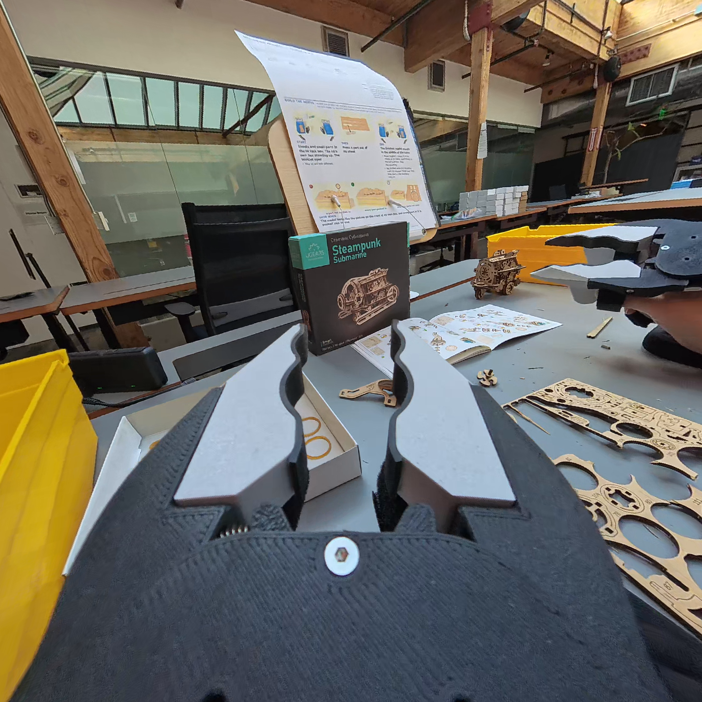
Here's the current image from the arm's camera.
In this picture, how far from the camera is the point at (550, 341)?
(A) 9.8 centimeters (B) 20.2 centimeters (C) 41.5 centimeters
C
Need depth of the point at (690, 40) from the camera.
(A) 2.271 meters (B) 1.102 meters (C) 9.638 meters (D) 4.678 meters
D
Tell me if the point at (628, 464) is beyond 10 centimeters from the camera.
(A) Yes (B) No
A
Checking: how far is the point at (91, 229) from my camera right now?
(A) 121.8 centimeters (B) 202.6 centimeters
B
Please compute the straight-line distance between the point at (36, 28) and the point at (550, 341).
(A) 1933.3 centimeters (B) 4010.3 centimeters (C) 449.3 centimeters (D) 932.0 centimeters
C
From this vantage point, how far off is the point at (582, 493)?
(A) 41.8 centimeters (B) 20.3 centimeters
B
